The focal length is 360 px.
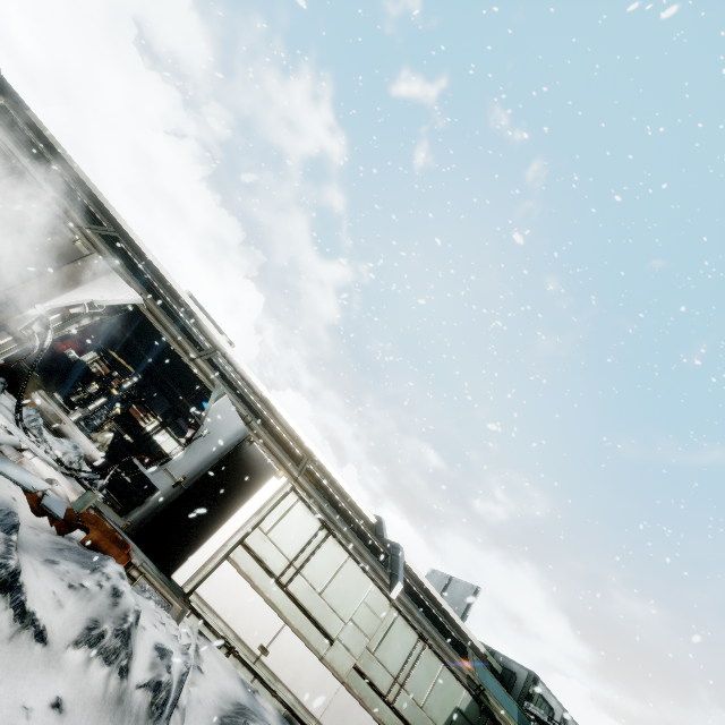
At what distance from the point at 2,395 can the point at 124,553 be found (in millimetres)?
3611

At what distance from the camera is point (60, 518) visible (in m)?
4.59

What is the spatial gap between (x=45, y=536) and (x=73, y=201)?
11.8 meters

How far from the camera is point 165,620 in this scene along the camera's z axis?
5488 millimetres

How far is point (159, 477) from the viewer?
6.57 meters

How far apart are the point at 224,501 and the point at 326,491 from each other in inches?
135

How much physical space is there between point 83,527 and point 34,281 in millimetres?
4665

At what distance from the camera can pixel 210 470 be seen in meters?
7.44

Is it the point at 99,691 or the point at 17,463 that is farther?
the point at 17,463

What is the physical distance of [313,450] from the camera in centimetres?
1159

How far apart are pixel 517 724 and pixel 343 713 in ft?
19.4

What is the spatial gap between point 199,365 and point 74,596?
5.19 meters

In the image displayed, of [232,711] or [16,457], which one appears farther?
[232,711]

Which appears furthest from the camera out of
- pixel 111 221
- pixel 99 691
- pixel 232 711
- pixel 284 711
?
pixel 111 221

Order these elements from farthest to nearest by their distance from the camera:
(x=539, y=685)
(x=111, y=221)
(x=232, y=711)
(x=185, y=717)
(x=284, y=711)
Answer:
(x=539, y=685)
(x=111, y=221)
(x=284, y=711)
(x=232, y=711)
(x=185, y=717)

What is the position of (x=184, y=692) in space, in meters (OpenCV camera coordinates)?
(-2.46, 4.55, 5.00)

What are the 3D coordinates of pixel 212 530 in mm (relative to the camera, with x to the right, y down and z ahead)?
(-2984, 3345, 7207)

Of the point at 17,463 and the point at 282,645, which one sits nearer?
the point at 17,463

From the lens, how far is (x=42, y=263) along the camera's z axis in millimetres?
7020

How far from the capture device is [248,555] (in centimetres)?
726

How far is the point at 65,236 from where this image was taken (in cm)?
733

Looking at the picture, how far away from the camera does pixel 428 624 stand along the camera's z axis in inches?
367

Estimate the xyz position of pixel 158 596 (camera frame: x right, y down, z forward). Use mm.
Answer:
(-3312, 3789, 5871)
